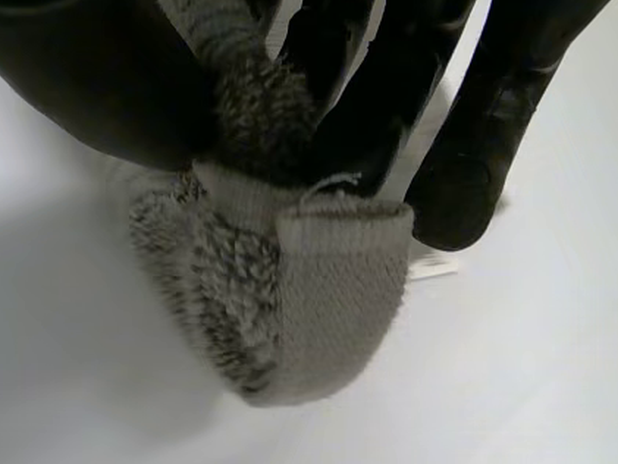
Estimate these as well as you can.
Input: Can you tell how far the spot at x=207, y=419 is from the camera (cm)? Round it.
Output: The camera sees the spot at x=207, y=419 at a depth of 22 centimetres.
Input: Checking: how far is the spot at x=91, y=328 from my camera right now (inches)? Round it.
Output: The camera is separated from the spot at x=91, y=328 by 8 inches.
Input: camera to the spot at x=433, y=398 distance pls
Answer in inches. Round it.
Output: In this image, the depth of the spot at x=433, y=398 is roughly 12 inches.
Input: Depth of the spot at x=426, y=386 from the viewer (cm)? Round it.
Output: The spot at x=426, y=386 sits 31 centimetres from the camera.
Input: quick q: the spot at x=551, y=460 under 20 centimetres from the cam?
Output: no
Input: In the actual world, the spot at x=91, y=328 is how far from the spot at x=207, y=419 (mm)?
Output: Going straight from the spot at x=91, y=328 to the spot at x=207, y=419 covers 58 millimetres.
